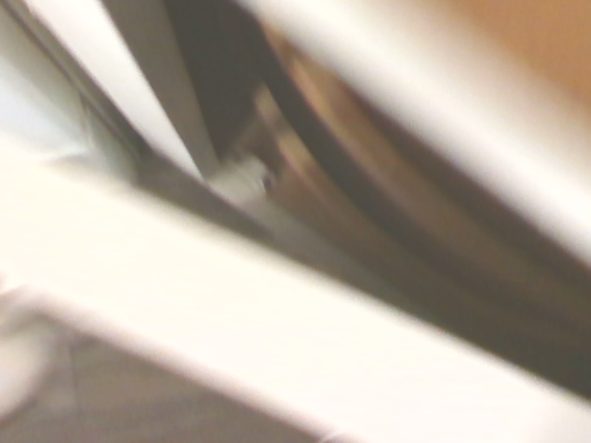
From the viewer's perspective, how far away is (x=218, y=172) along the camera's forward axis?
0.84m

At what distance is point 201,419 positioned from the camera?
93.5 centimetres

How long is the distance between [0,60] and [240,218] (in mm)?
513

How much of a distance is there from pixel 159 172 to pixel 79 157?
0.27 m

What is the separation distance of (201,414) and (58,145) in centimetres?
39.0

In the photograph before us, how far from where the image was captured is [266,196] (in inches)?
33.23

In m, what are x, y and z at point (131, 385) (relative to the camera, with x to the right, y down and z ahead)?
(-0.148, 0.149, 0.932)

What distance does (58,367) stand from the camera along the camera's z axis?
930 millimetres

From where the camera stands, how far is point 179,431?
0.93m

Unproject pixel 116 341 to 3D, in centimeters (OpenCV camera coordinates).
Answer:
(-16.2, 10.9, 92.9)

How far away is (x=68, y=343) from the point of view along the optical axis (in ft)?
3.05

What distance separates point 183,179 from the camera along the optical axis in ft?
3.05

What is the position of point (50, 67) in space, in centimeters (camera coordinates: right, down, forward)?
(-12.6, -8.0, 52.4)

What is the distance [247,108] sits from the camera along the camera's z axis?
0.83 metres

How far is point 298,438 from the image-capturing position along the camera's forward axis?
0.94 m
